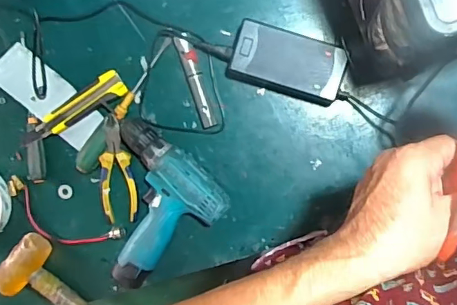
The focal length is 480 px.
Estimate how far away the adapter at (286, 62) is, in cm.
64.8
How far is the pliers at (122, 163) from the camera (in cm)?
68.7
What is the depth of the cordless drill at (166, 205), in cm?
69.1
